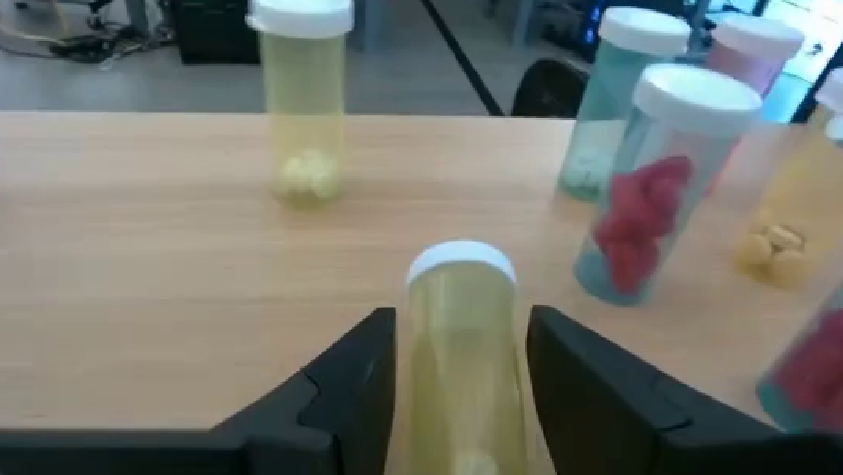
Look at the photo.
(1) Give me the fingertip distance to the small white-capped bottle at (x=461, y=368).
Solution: 0.015 meters
